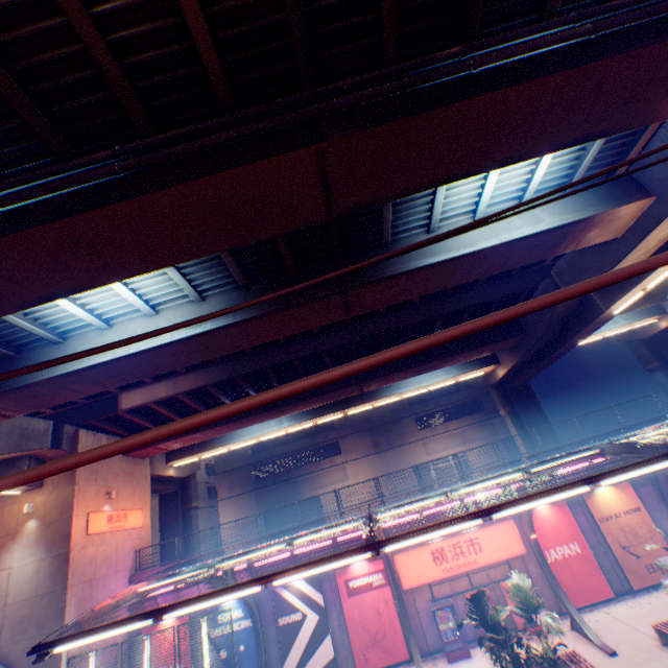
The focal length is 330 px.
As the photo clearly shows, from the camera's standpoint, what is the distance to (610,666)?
11938 mm

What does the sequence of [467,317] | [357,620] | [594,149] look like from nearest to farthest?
1. [594,149]
2. [357,620]
3. [467,317]

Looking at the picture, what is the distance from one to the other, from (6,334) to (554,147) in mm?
17834

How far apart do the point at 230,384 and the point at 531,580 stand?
63.1 ft

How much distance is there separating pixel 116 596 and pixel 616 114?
1766cm

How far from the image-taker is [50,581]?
1574 cm

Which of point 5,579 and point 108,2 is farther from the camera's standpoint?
point 5,579

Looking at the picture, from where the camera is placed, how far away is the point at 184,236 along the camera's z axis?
7.91 m

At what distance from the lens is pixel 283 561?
18578 millimetres

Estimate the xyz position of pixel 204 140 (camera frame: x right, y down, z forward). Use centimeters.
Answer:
(-261, -388, 670)

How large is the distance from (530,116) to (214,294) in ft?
34.7

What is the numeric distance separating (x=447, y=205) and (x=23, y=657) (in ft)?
84.5

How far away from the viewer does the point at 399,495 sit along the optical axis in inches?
760

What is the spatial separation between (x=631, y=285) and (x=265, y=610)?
24.2 m

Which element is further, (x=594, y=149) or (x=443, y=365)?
(x=443, y=365)

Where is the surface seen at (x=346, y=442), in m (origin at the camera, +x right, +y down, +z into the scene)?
(1.47, 13.21, 40.84)

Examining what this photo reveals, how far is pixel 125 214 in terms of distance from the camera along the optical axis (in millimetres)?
7027

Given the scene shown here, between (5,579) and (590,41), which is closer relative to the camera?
(590,41)

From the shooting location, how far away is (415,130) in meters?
7.12

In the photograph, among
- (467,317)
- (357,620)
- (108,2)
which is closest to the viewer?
(108,2)

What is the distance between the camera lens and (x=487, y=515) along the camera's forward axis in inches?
266

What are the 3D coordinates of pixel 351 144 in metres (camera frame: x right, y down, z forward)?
(0.36, -3.97, 7.00)

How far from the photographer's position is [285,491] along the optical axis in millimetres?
39562
